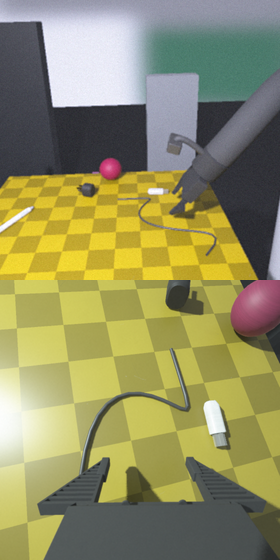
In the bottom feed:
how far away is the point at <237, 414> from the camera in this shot 21.4cm.
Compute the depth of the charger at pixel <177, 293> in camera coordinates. 22.3cm.
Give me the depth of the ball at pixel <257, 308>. 19.9cm.
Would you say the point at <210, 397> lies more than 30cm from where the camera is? No.
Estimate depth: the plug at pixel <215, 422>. 19.1cm.
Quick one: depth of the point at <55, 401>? 18.8cm.
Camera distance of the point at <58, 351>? 20.6cm.
